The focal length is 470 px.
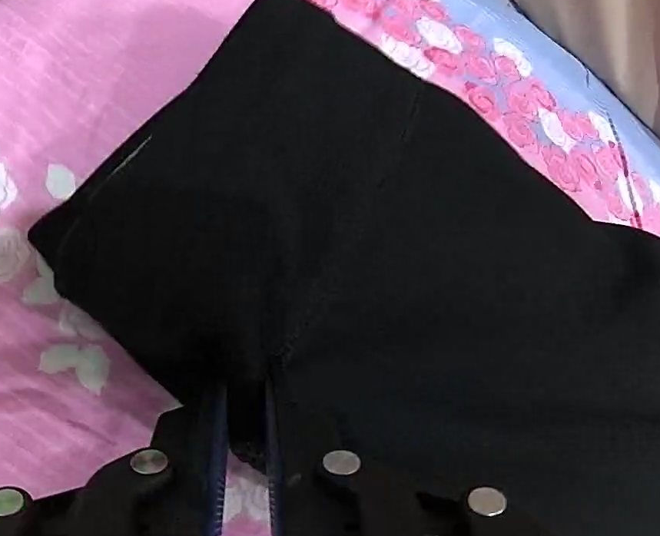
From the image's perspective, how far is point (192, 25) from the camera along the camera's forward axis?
0.195m

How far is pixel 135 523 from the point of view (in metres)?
0.062

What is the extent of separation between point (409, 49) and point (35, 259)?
0.763 ft

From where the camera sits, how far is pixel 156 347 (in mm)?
124

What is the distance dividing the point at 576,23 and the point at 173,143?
388 mm

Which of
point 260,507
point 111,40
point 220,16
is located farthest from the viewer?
point 220,16

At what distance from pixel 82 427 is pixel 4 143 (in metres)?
0.103

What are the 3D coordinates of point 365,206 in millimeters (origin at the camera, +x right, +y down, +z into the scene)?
(12, -21, 160)

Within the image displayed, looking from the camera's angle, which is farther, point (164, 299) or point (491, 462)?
point (491, 462)

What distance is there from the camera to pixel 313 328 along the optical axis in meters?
0.143

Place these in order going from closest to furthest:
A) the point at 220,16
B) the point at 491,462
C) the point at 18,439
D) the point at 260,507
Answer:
the point at 18,439 → the point at 260,507 → the point at 491,462 → the point at 220,16

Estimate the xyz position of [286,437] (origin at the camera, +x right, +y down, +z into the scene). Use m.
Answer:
(-0.008, 0.033, 0.089)

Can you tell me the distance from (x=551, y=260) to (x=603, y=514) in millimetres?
112

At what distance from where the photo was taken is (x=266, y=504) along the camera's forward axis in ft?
0.421

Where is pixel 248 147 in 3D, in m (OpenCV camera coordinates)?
(-0.025, -0.039, 0.146)

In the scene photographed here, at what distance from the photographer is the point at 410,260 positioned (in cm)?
16.2

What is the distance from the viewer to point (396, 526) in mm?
65

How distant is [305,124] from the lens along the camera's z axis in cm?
15.4

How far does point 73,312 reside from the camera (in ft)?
0.411

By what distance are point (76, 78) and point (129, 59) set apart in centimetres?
2.6

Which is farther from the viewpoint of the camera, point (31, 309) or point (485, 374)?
point (485, 374)

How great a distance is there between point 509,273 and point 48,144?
0.586 feet
